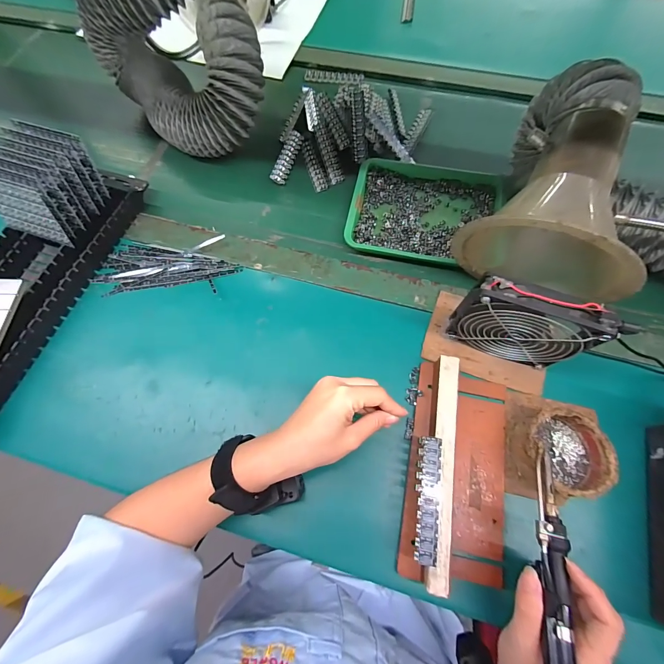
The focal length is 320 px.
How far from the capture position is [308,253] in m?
0.467

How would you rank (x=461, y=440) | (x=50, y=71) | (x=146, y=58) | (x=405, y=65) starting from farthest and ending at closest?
(x=50, y=71)
(x=405, y=65)
(x=146, y=58)
(x=461, y=440)

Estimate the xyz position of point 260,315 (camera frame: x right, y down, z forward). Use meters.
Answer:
(-0.094, -0.022, 0.429)

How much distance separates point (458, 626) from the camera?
41.3 cm

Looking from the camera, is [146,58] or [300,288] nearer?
[300,288]

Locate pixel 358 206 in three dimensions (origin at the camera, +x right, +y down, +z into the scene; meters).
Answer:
(0.039, -0.185, 0.476)

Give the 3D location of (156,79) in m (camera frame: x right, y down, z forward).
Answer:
(-0.268, -0.385, 0.495)

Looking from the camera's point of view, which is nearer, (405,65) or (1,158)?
(1,158)

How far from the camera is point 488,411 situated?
1.227 ft

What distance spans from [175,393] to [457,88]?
2.268ft

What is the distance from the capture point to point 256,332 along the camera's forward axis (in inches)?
16.47

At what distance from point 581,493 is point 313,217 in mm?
465

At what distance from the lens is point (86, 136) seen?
979mm

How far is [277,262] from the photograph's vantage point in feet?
1.502

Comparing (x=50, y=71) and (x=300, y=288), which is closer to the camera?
(x=300, y=288)

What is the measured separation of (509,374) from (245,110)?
1.715 ft

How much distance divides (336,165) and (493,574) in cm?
56.2

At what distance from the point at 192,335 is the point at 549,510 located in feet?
1.402

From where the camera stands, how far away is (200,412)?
0.384m

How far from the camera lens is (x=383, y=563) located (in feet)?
1.056

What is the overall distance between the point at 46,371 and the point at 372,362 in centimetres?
41.2

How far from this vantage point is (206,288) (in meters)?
0.443

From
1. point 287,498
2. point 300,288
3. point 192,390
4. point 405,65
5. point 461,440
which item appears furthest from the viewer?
point 405,65
